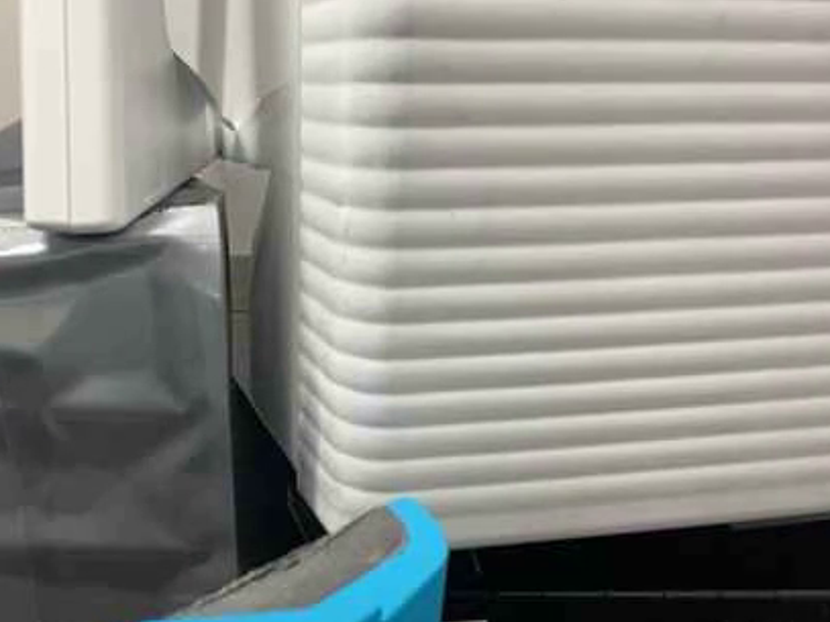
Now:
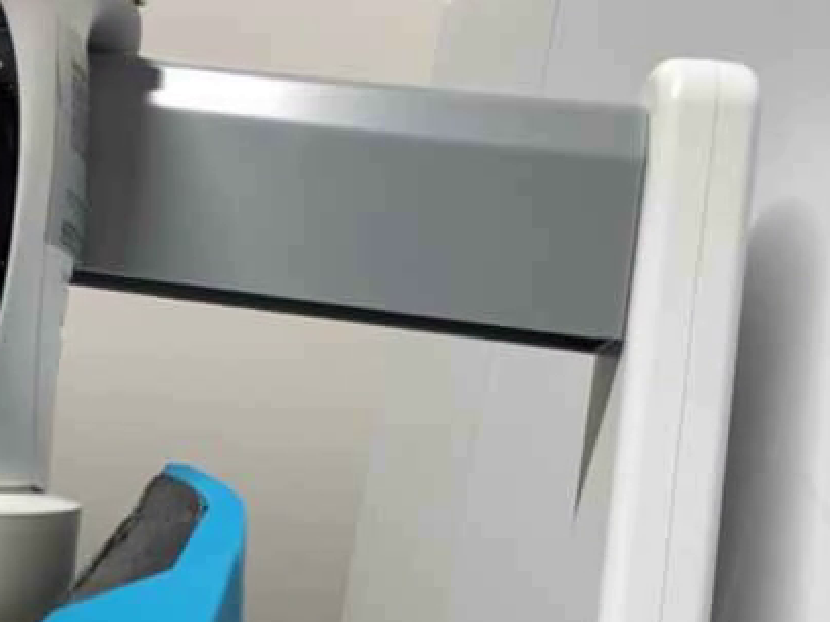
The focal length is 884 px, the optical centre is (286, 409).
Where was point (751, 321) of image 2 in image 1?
out of view
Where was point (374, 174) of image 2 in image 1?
out of view
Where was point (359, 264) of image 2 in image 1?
out of view
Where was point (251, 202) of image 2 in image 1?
out of view
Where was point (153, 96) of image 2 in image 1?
out of view
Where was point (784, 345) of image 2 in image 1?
out of view
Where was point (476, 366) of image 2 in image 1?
out of view
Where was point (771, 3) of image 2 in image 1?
out of view
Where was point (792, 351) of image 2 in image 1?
out of view
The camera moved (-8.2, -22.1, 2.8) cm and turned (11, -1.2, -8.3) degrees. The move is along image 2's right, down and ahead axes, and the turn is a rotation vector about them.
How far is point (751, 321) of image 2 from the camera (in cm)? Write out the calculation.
Same point in image 1: out of view, so can't triangulate
Depth ≈ 21.2 cm
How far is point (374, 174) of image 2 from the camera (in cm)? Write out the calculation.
Same point in image 1: out of view, so can't triangulate
Depth ≈ 18.9 cm
